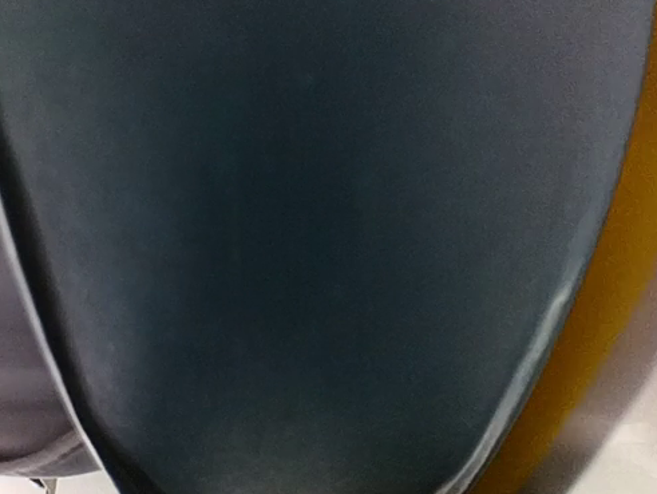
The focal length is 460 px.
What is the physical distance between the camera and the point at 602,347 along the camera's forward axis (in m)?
0.167

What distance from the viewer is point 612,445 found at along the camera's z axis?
0.160 m

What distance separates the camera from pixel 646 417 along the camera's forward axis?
147mm

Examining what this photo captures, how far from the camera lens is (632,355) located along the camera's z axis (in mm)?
155

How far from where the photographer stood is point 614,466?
15.7cm

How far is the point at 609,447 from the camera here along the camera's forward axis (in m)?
0.161

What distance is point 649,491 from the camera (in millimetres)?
140

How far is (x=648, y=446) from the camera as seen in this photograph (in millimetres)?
145

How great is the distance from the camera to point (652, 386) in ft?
0.479
